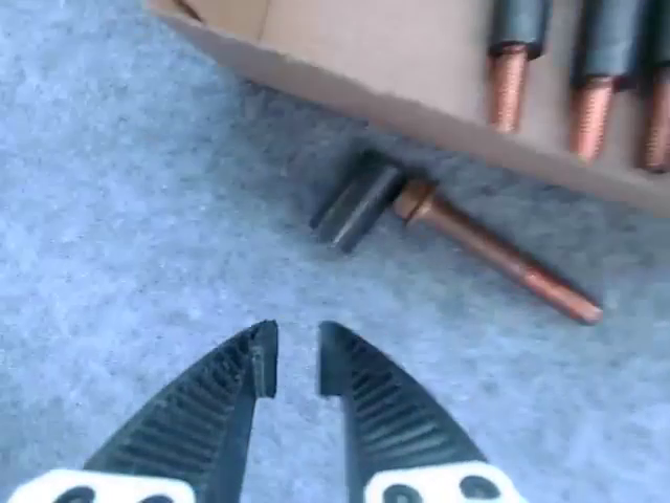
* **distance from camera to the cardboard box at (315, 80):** 0.138m
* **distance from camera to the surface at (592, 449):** 0.159m
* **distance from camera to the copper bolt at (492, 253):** 0.159m
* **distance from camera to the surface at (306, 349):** 0.184m
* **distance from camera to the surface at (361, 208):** 0.172m
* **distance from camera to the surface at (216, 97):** 0.200m
